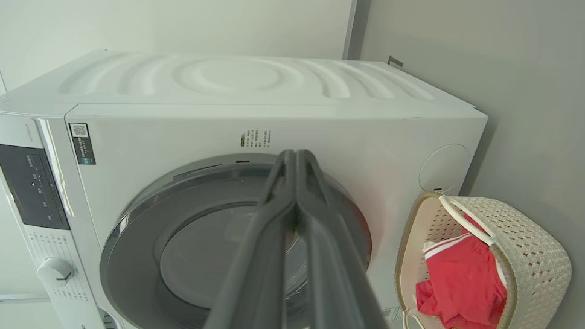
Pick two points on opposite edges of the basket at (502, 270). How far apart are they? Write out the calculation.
Actual span ≈ 27.0 cm
Endpoints: (396, 270), (570, 270)
Span in pixels = 570 - 396 = 174 px
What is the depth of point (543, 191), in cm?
44.4
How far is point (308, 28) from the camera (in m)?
0.942
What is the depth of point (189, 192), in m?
0.430
